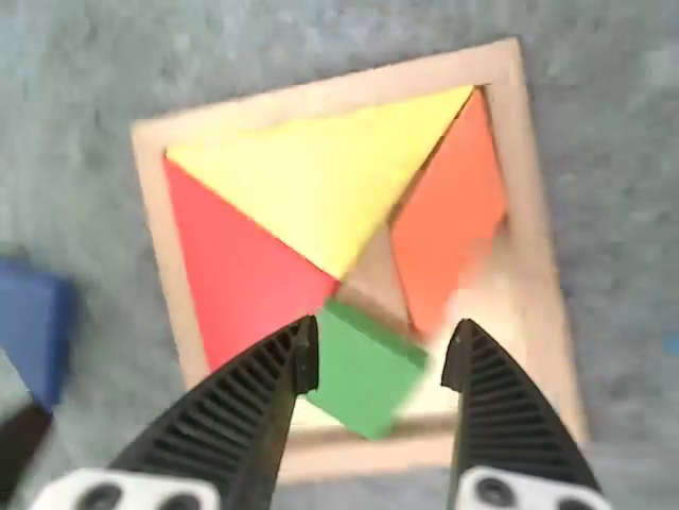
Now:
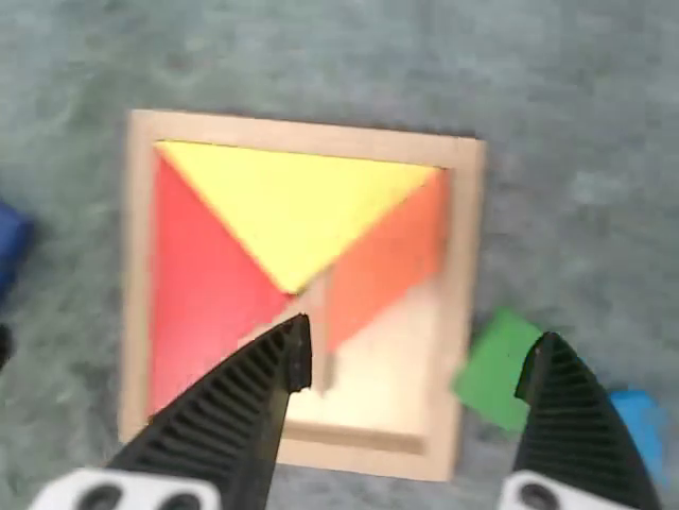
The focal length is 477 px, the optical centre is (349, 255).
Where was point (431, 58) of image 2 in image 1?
out of view
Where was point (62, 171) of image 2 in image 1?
[84, 222]
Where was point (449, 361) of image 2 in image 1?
[545, 319]
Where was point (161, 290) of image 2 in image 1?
[208, 318]
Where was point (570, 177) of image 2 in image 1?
[638, 60]
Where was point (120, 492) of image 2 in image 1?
on the gripper
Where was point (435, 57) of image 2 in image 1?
out of view
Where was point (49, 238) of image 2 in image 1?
[90, 293]
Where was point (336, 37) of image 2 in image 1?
out of view
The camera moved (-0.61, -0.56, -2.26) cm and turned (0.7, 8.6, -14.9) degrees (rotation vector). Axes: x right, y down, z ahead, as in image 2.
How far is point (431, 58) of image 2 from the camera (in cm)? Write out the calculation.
In image 1: out of view, so can't triangulate
Depth ≈ 17.1 cm
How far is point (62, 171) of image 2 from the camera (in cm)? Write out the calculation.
In image 1: (84, 222)
Lens distortion: small
Without the rotation = (84, 222) rotated by (-0.7, -8.6, 14.9) degrees = (2, 141)
Disparity in x = 2 - 62 = -60 px
Pixels from centre = 2 - 349 = -347 px
Depth = (focal length × move right - pixels from centre × move ahead) / disparity = (477 × (-0.61) - (-347) × (-2.26)) / (-60) = (-290.97 - 784.22) / (-60) = -1075.19 / (-60) = 17.9 cm
